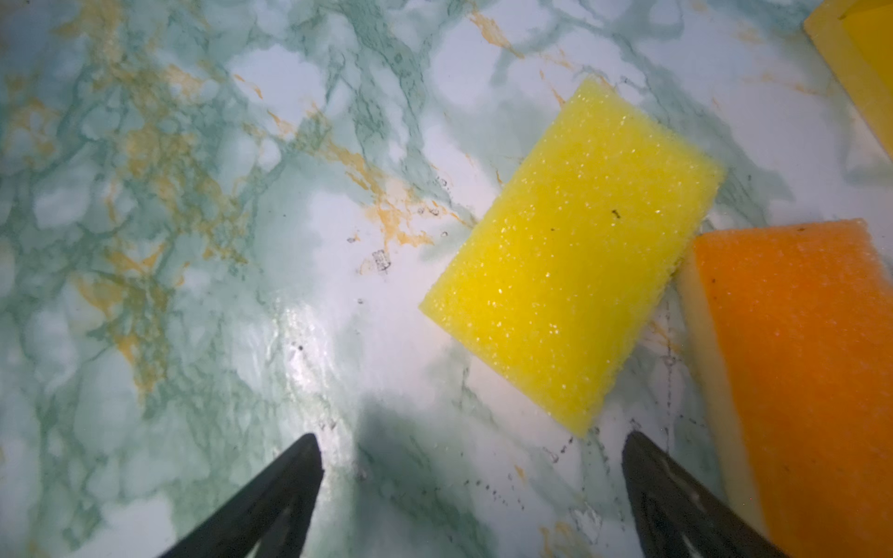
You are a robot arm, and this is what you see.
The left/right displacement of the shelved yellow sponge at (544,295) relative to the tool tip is 3.0 cm to the right.
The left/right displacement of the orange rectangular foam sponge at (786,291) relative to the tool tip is 12.7 cm to the right.
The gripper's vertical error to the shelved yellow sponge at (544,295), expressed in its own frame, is 3.1 cm up.
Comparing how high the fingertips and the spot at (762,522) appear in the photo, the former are higher.
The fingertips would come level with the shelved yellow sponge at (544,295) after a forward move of 3.6 cm.
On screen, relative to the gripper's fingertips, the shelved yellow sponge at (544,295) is higher.
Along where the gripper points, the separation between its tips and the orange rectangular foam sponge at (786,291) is 4.5 cm.
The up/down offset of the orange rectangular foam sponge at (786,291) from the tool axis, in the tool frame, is 2.7 cm up.
